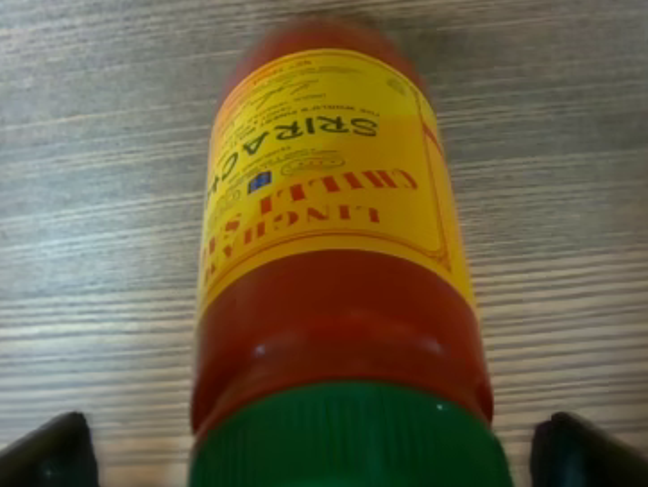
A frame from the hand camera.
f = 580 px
Operator: What's the forward offset of the yellow label from the fingertips along the tool axis? Use inches. Just the number.
Robot: 0.7
Operator: Where is the yellow label vertically relative to where my hand is pointing, in the wrist camera image? Use inches.
Robot: 1.4 up
